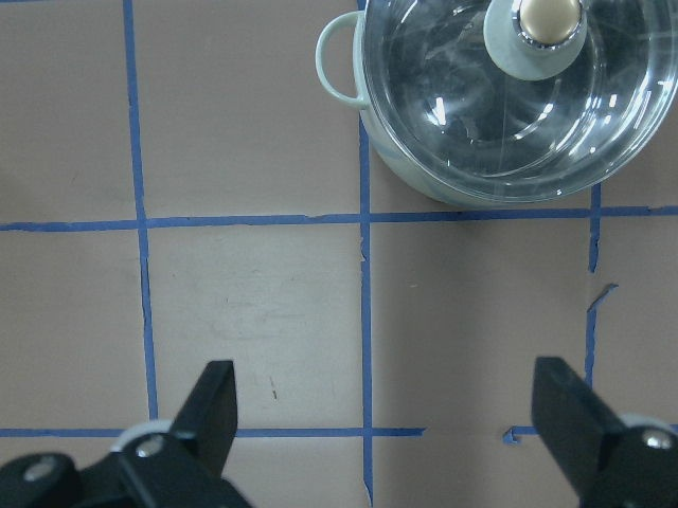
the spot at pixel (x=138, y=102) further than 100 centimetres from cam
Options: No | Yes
No
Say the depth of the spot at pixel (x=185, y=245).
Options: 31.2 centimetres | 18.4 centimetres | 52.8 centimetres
52.8 centimetres
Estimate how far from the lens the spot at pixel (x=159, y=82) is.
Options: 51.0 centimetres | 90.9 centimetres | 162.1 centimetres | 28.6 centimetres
51.0 centimetres
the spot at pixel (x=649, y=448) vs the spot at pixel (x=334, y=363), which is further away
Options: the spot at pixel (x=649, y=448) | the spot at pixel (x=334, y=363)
the spot at pixel (x=334, y=363)
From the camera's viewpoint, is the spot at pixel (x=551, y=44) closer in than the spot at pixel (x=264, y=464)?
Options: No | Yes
Yes
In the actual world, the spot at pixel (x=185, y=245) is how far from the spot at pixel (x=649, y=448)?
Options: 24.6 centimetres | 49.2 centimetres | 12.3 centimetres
49.2 centimetres
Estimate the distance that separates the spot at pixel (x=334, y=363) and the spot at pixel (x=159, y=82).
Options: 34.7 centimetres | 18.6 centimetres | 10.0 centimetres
34.7 centimetres
